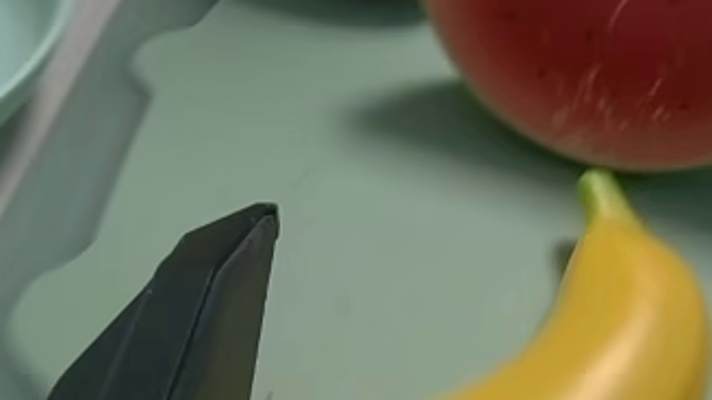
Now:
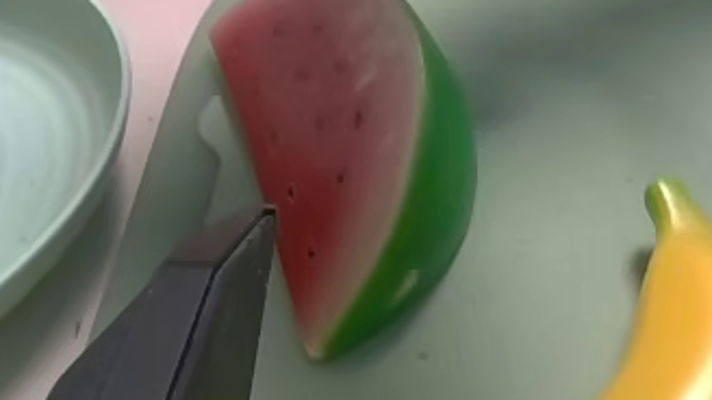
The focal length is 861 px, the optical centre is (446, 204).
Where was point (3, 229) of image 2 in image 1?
out of view
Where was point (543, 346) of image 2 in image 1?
[460, 316]
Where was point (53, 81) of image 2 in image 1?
out of view
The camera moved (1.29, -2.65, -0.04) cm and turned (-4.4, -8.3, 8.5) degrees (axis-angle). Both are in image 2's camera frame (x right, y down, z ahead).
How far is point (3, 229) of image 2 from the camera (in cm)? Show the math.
Match in image 1: out of view, so can't triangulate
Estimated depth: about 23.3 cm
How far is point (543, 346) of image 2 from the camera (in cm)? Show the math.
Match in image 1: (460, 316)
Lens distortion: small
Corrected for the turn = (460, 316) rotated by (4.4, 8.3, -8.5) degrees = (597, 238)
Disparity in y = 238 - 346 = -108 px
Pixels from centre = 238 - 204 = 34 px
Depth = (focal length * move down - pixels from centre * move ahead) / disparity = (861 * (-2.65) - 34 * (-0.04)) / (-108) = (-2281.65 - (-1.36)) / (-108) = -2280.29 / (-108) = 21.1 cm
